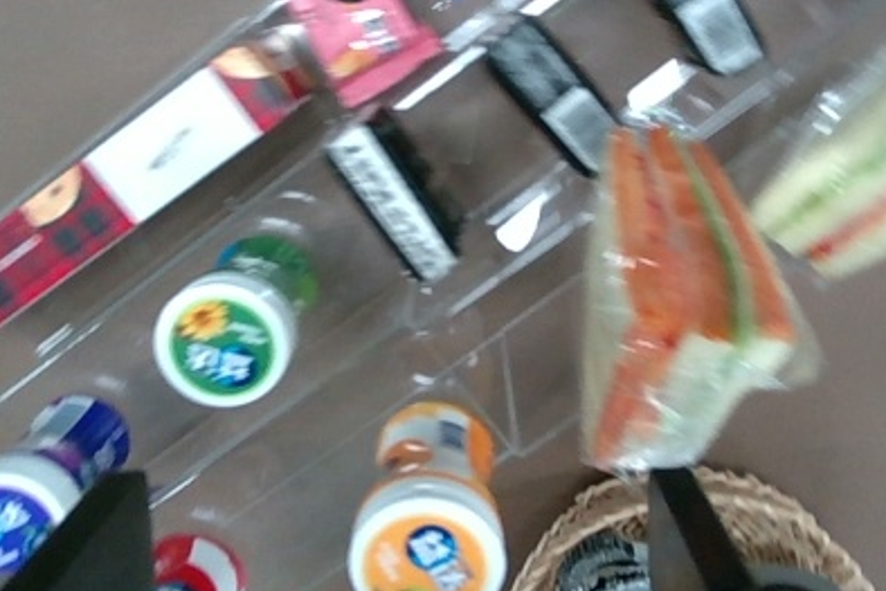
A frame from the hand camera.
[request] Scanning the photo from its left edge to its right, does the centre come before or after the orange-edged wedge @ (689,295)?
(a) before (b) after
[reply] (a)
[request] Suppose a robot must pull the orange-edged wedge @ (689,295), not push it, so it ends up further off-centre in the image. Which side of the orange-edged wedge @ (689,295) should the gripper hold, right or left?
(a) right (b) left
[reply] (a)
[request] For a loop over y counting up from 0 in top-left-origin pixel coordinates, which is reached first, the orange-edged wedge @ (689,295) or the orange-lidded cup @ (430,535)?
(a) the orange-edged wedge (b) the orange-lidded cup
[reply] (a)
